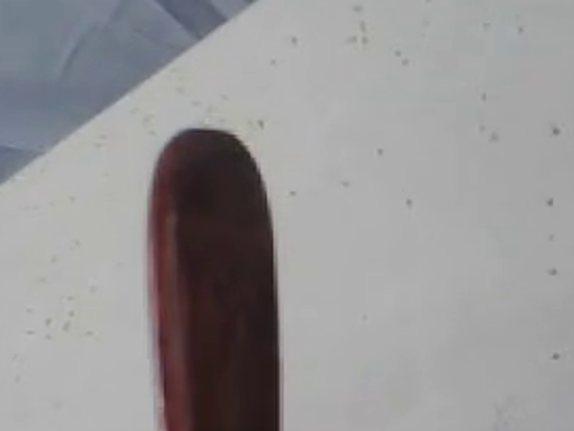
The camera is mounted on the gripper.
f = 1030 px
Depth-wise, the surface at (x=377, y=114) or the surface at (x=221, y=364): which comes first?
The surface at (x=221, y=364)
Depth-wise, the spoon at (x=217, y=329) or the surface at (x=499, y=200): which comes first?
The spoon at (x=217, y=329)
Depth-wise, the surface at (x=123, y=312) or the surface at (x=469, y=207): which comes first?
The surface at (x=469, y=207)
